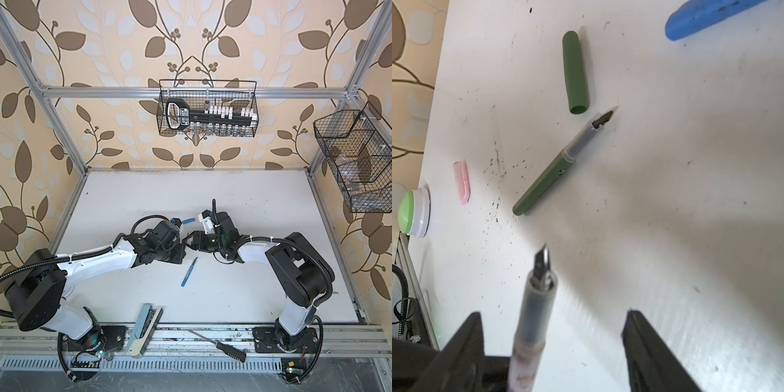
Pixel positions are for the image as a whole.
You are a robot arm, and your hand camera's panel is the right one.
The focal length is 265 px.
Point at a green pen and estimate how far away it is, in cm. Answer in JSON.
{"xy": [556, 166], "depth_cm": 19.2}
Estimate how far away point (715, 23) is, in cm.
12.6
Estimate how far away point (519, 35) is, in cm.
27.4
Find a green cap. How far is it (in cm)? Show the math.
Pixel: (574, 72)
Opposite edges: (569, 31), (580, 113)
Span in the image = √((580 − 569)² + (113 − 31)²) = 83 px
Actual span ≈ 6.0 cm
Distance = focal length × actual span / span in the image = 265 × 6.0 / 83 = 19.2 cm
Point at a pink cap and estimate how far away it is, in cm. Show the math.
Pixel: (461, 182)
Opposite edges: (459, 161), (465, 204)
Span in the image = √((465 − 459)² + (204 − 161)²) = 43 px
Actual span ≈ 5.7 cm
Distance = focal length × actual span / span in the image = 265 × 5.7 / 43 = 35.1 cm
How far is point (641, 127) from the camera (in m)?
0.151
